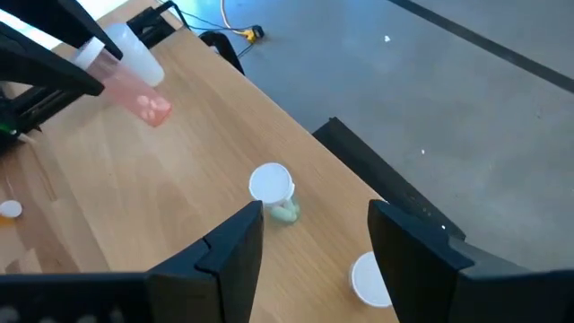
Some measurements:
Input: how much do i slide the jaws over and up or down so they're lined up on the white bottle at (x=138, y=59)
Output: Left 6.4 in, then up 2.0 in.
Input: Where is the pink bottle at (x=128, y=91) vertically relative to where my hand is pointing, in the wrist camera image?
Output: Up 1.2 in.
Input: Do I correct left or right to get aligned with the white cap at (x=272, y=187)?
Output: Left.
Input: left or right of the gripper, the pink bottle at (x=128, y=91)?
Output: Left.
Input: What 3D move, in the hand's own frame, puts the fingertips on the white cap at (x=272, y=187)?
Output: Left 0.9 in, then down 0.8 in, then forward 2.5 in.
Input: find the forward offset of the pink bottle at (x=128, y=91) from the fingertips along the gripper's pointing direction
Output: 4.4 in.
